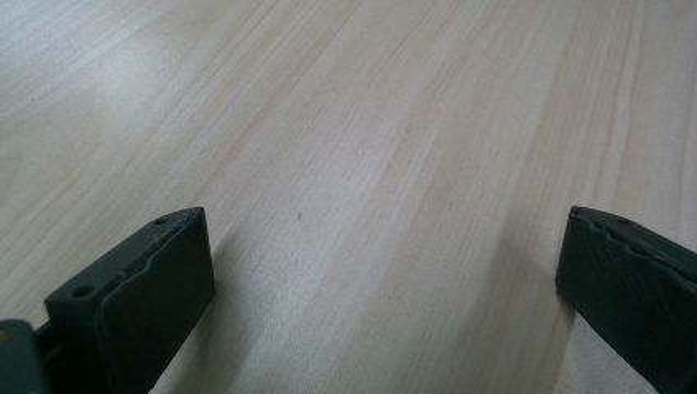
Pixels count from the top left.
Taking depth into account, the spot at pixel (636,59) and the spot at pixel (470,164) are 0.085 m apart.
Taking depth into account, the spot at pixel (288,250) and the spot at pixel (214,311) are 0.025 m apart.
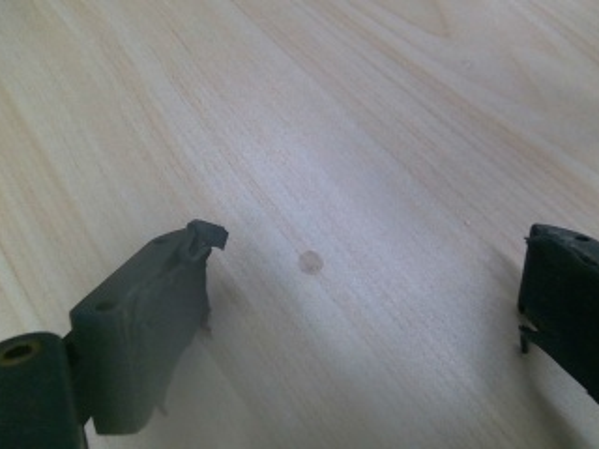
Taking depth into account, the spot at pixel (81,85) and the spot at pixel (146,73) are 0.022 m apart.
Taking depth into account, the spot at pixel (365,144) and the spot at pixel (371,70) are 0.030 m apart.
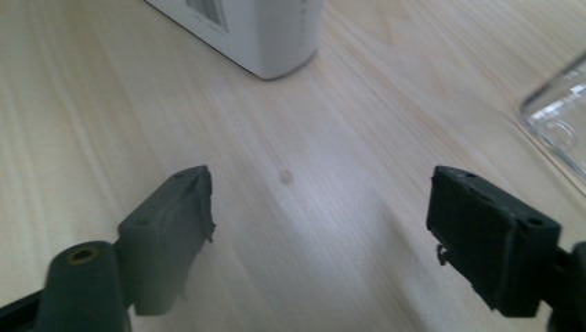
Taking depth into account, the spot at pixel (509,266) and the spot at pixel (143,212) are 0.083 m apart.
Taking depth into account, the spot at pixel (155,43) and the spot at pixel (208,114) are 0.055 m apart.
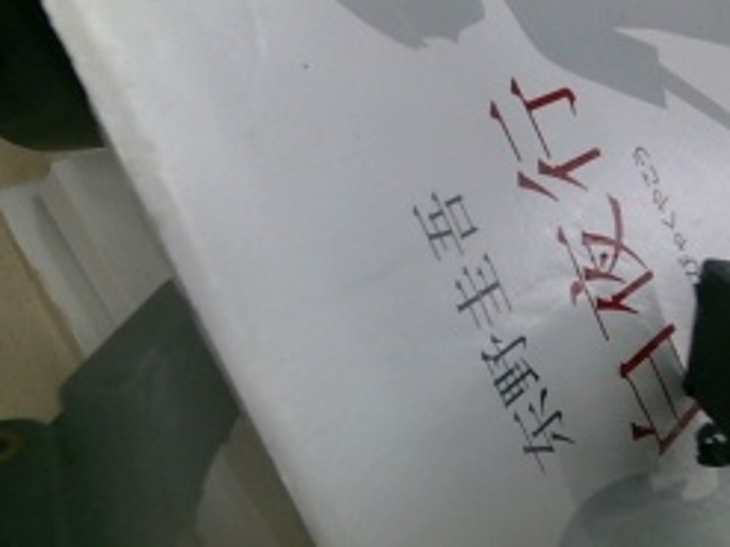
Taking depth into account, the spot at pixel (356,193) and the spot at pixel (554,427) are 0.048 m apart.
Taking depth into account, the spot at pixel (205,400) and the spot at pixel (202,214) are 0.024 m apart.
